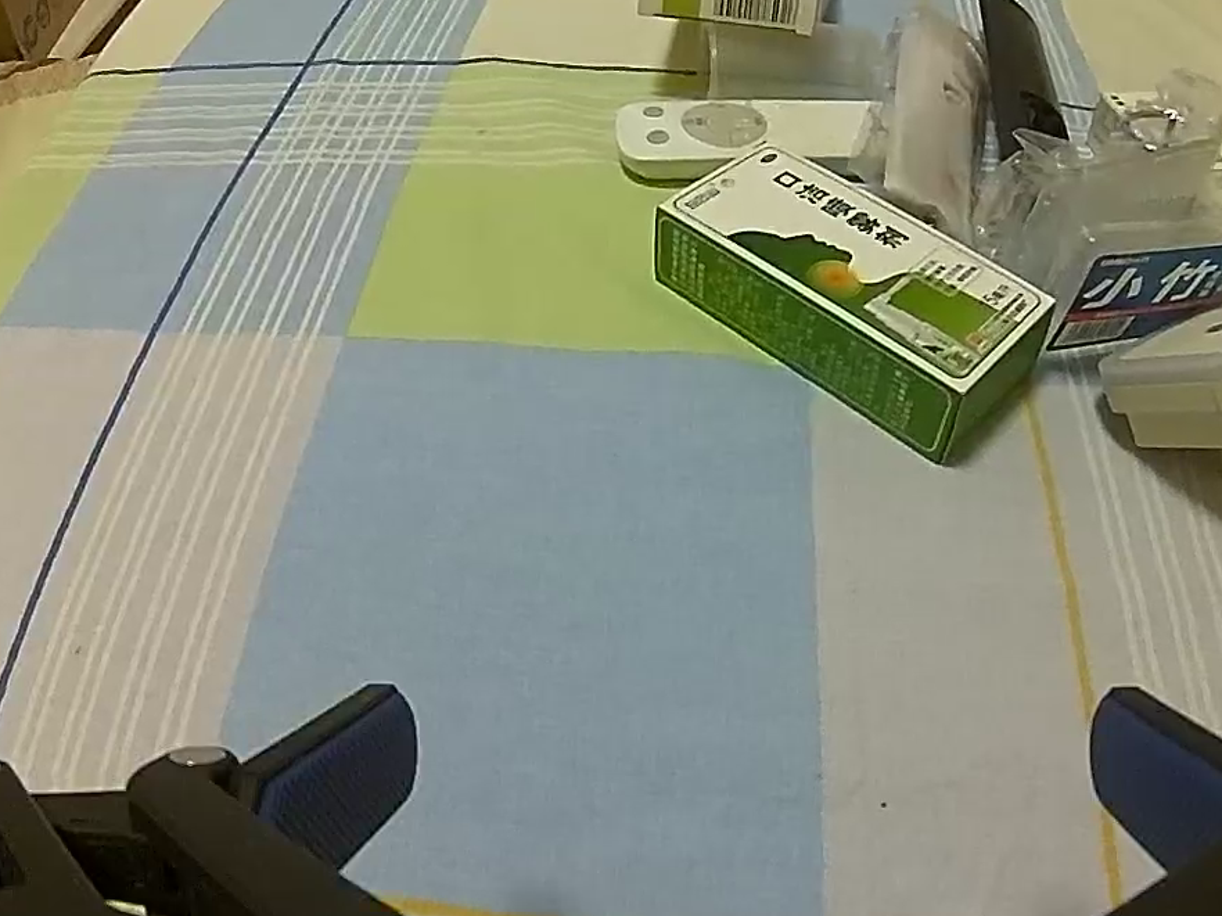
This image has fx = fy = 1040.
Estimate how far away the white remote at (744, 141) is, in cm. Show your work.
True span ~ 9.1 cm
Edge pixels: (617, 141), (863, 141)
Span in pixels = 863 - 617 = 246 px
Distance = focal length * true span / span in pixels = 1040 * 9.1 / 246 = 38.5 cm
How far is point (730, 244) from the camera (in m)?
0.302
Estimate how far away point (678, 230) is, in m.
0.311
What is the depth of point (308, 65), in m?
0.409
